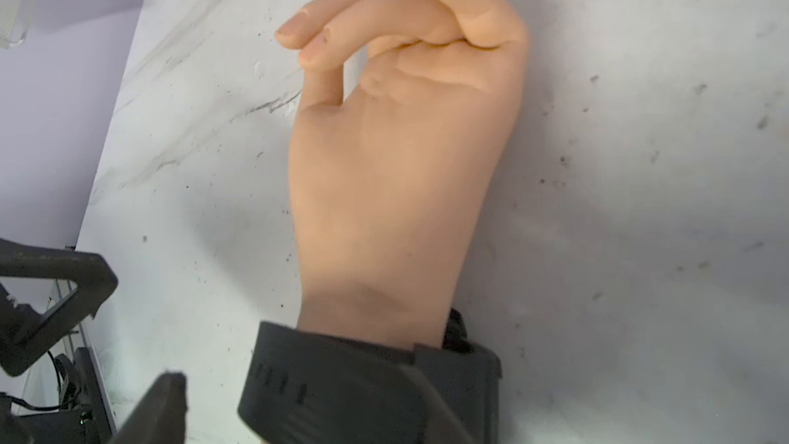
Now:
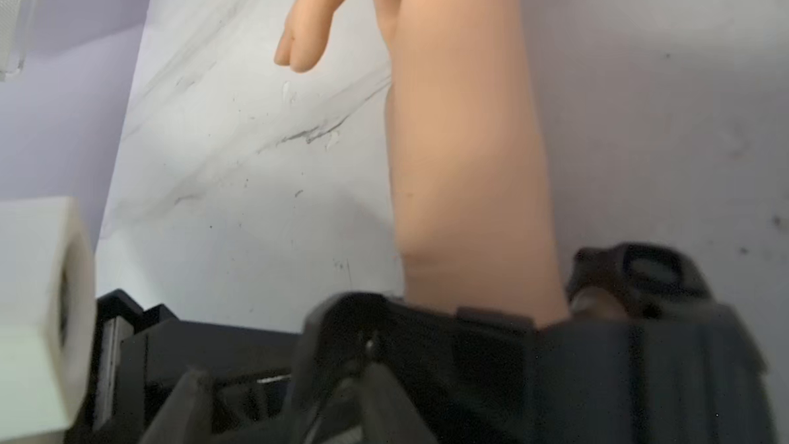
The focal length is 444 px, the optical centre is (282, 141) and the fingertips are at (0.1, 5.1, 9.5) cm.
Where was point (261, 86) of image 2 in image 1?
[237, 65]
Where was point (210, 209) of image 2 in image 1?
[188, 171]
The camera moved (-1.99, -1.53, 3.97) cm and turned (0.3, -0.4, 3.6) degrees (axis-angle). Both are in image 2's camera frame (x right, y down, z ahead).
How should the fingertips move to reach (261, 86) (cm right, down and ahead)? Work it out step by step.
In image 1: (237, 65)
Lens distortion: small
Without the rotation = (237, 65) rotated by (-0.3, 0.4, -3.6) degrees = (236, 70)
Disparity in x = 236 - 261 = -25 px
Pixels from centre = 236 - 282 = -46 px
Depth = (focal length × move right - pixels from centre × move ahead) / disparity = (444 × (-1.99) - (-46) × 3.97) / (-25) = (-883.56 - (-182.62)) / (-25) = -700.94 / (-25) = 28.0 cm
Right of the camera ≈ -1.3 cm
Down from the camera ≈ -3.2 cm
Offset = (right, down, depth) - fingertips = (-1.3, -3.2, 28.0) - (0.1, 5.1, 9.5) = (-1.4, -8.3, 18.5) cm
Between the fingers? no
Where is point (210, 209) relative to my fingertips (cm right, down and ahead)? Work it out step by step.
In image 1: (188, 171)
Lens distortion: small, but non-square pixels can throw off triangulation
Depth ≈ 31.8 cm
Right of the camera ≈ -5.1 cm
Down from the camera ≈ 4.5 cm
Offset = (right, down, depth) - fingertips = (-5.1, 4.5, 31.8) - (0.1, 5.1, 9.5) = (-5.2, -0.6, 22.3) cm
Between the fingers? no
